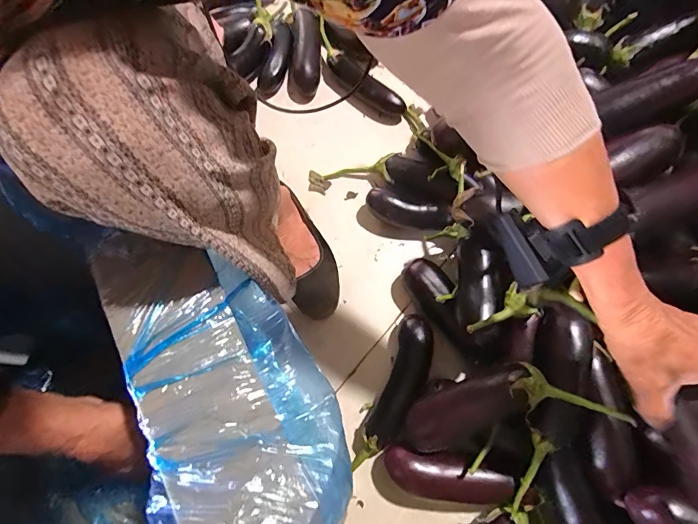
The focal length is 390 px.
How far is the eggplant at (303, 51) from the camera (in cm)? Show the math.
Opposite edges: (308, 11), (301, 104)
Actual size: about 17.3 cm
Size in the image = sqrt((308 - 301)^2 + (104 - 11)^2) = 93 px
Depth = focal length * actual size / size in the image = 390 * 17.3 / 93 = 72.5 cm
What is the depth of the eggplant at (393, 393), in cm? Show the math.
Opposite edges: (411, 313), (354, 471)
Actual size: about 23.4 cm
Size in the image = sqrt((411 - 354)^2 + (471 - 313)^2) = 168 px
Depth = focal length * actual size / size in the image = 390 * 23.4 / 168 = 54.3 cm
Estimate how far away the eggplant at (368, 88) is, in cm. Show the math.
Opposite edges: (328, 57), (401, 115)
Actual size: about 16.7 cm
Size in the image = sqrt((401 - 328)^2 + (115 - 57)^2) = 93 px
Depth = focal length * actual size / size in the image = 390 * 16.7 / 93 = 70.0 cm
